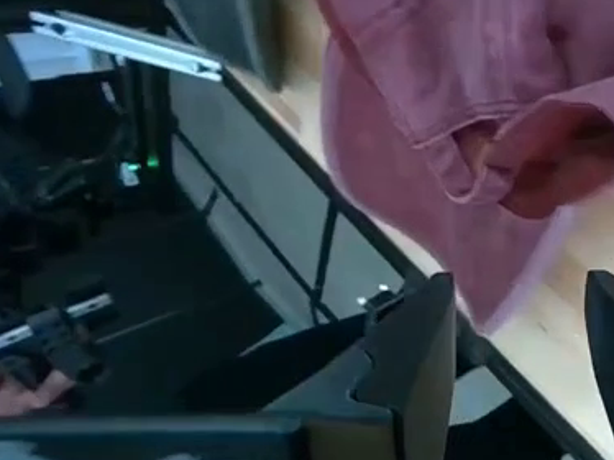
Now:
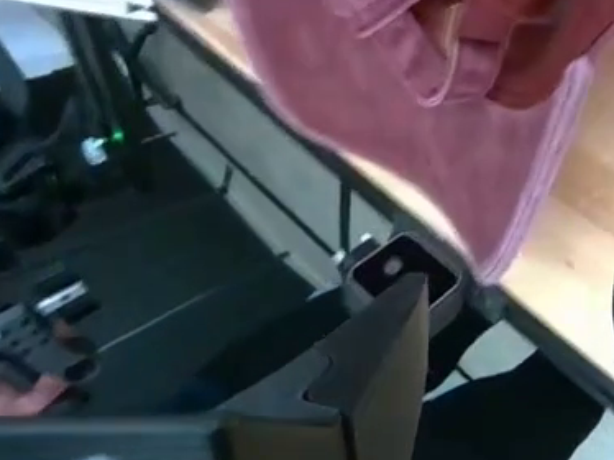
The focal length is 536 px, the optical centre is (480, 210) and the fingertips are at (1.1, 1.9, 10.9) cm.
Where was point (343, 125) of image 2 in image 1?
[383, 202]
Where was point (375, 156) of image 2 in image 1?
[403, 228]
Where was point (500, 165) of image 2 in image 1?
[504, 252]
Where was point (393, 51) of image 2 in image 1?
[434, 159]
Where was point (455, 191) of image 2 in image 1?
[463, 263]
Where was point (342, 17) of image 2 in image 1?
[402, 132]
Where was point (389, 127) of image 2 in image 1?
[420, 209]
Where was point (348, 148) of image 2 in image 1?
[383, 219]
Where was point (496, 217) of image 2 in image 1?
[496, 289]
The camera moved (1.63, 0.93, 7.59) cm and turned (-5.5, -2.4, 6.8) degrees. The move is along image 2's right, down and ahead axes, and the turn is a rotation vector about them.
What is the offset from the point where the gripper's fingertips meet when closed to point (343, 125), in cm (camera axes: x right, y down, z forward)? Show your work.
In image 1: (383, 202)
Lens distortion: small
With the camera's turn undone = (383, 202) rotated by (5.5, 2.4, -6.8) degrees = (402, 161)
Shift in x = 402 − 343 = 59 px
Pixels from centre = 402 − 480 = -78 px
Depth = (focal length × move right − pixels from centre × move ahead) ÷ shift = (536 × 1.63 − (-78) × 7.59) ÷ 59 = (873.68 − (-592.02)) ÷ 59 = 1465.7 ÷ 59 = 24.8 cm
Right of the camera = (x − centre x) × depth ÷ focal length = (343 − 480) × 24.8 ÷ 536 = -6.3 cm
Down from the camera = (y − centre y) × depth ÷ focal length = (125 − 210) × 24.8 ÷ 536 = -3.9 cm
From the fingertips = (right, down, depth) − fingertips = (-6.3, -3.9, 24.8) − (1.1, 1.9, 10.9) = (-7.4, -5.8, 13.9) cm
Between the fingers? no
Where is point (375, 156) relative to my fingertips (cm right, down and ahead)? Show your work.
In image 1: (403, 228)
Lens distortion: small
With the camera's turn undone = (403, 228) rotated by (5.5, 2.4, -6.8) degrees = (425, 184)
Shift in x = 425 − 375 = 50 px
Pixels from centre = 425 − 480 = -55 px
Depth = (focal length × move right − pixels from centre × move ahead) ÷ shift = (536 × 1.63 − (-55) × 7.59) ÷ 50 = (873.68 − (-417.45)) ÷ 50 = 1291.13 ÷ 50 = 25.8 cm
Right of the camera = (x − centre x) × depth ÷ focal length = (375 − 480) × 25.8 ÷ 536 = -5.1 cm
Down from the camera = (y − centre y) × depth ÷ focal length = (156 − 210) × 25.8 ÷ 536 = -2.6 cm
From the fingertips = (right, down, depth) − fingertips = (-5.1, -2.6, 25.8) − (1.1, 1.9, 10.9) = (-6.2, -4.5, 14.9) cm
Between the fingers? no
